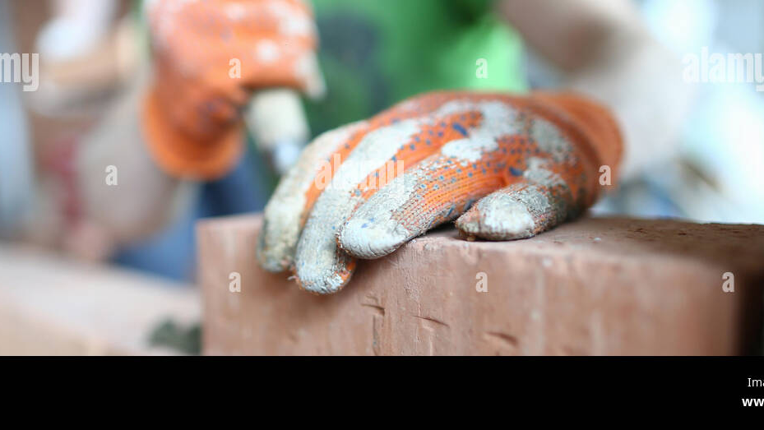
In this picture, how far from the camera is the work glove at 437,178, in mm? 367 mm
